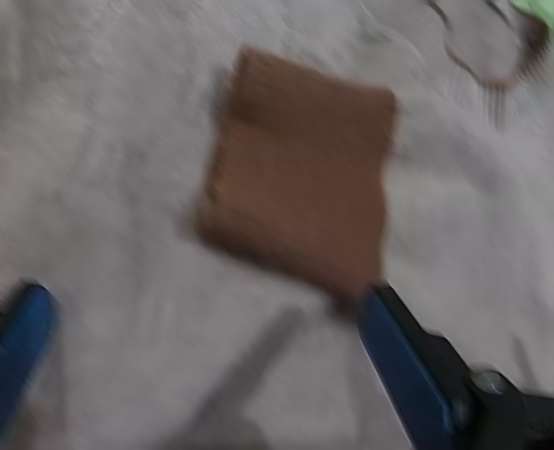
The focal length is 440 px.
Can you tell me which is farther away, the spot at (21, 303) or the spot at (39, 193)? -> the spot at (39, 193)
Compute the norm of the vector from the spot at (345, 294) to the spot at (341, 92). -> 2.7 inches
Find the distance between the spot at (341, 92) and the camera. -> 5.8 inches
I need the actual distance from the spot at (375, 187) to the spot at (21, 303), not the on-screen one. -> 4.7 inches
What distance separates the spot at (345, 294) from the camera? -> 5.8 inches
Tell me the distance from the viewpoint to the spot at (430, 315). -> 6.6 inches
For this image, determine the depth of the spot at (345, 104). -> 5.8 inches
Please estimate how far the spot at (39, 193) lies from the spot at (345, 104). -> 4.1 inches
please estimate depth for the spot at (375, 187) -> 6.1 inches
